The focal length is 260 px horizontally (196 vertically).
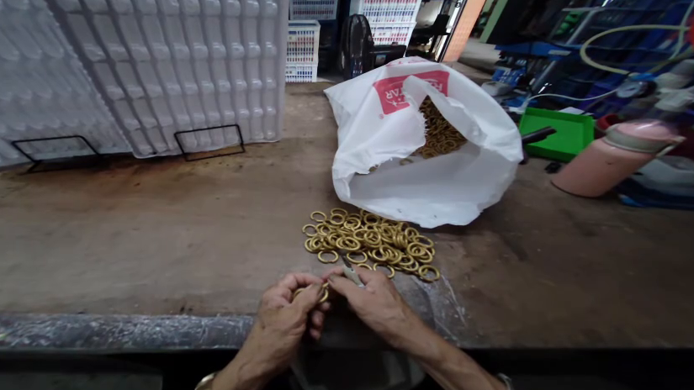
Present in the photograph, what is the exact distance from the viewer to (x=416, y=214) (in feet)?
1.653

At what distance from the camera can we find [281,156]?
0.622 meters

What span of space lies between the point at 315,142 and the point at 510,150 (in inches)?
16.35

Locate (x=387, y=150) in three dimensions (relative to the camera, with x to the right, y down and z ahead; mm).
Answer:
(68, -107, 478)

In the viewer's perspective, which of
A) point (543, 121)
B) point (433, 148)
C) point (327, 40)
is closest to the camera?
point (433, 148)

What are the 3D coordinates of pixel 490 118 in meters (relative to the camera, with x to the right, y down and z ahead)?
(0.256, -0.190, 0.516)

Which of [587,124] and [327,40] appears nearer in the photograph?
[587,124]

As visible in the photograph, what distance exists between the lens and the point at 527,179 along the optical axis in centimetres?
65.5

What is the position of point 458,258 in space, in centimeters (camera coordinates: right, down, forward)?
(16.2, 12.3, 46.5)

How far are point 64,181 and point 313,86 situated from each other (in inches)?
37.98

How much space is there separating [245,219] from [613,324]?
51.7cm

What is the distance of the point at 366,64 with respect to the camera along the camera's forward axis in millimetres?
1203

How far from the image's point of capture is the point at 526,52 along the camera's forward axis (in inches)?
30.77

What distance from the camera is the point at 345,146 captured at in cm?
53.5

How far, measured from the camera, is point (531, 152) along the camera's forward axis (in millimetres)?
746

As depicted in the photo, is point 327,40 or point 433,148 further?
point 327,40

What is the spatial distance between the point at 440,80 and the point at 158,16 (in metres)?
0.543

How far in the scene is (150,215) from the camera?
1.427 feet

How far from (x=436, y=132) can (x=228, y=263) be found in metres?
0.656

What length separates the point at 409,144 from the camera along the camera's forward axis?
484 mm

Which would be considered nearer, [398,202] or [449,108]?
[449,108]

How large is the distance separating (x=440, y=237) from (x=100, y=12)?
705 millimetres

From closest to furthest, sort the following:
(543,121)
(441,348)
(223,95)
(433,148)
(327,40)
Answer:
(441,348) → (223,95) → (433,148) → (543,121) → (327,40)
